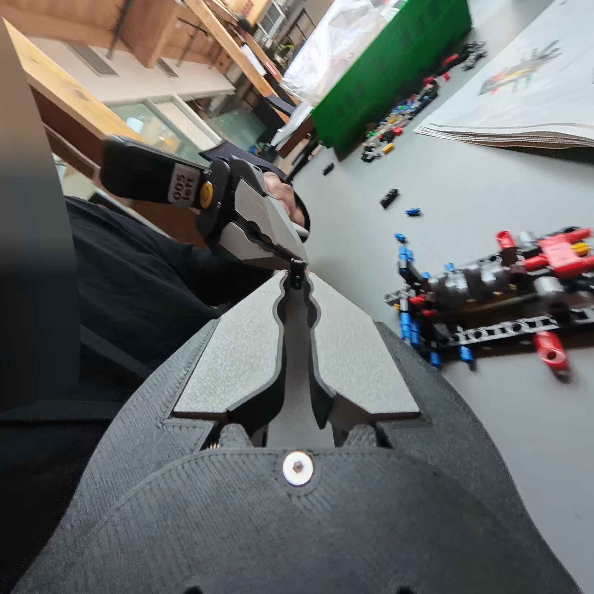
Input: Checking: how far is the surface at (425, 301) from my camera right now?
[A] 0.142 m [B] 0.633 m [C] 0.300 m
Output: A
Input: What's farther from the viewpoint: the surface at (388, 395) or the surface at (292, 93)?
[A] the surface at (388, 395) [B] the surface at (292, 93)
Output: B
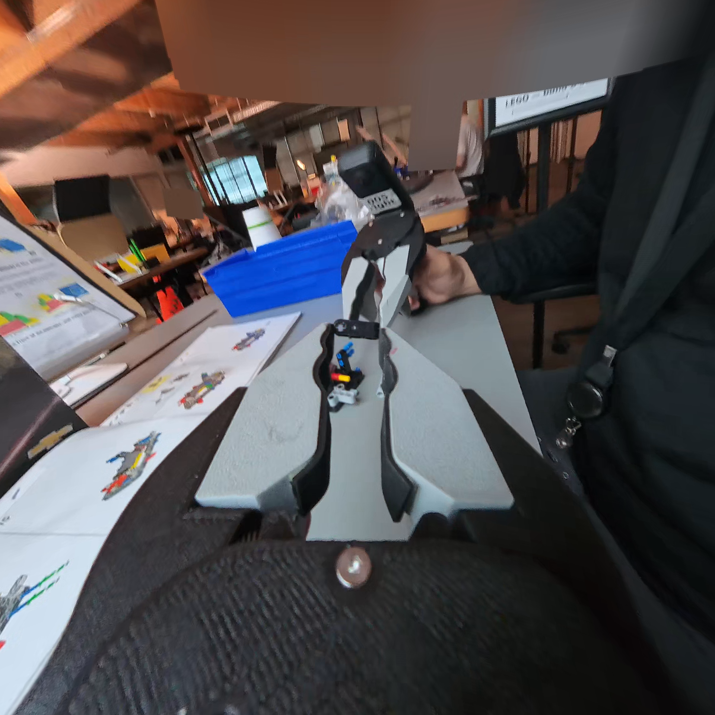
Input: Checking: how far is the surface at (282, 303) from my camera right now?
[A] 0.604 m [B] 1.046 m
Output: A
Input: What's farther from the viewpoint: the surface at (244, 652) or the surface at (308, 267)?
[A] the surface at (308, 267) [B] the surface at (244, 652)
Output: A
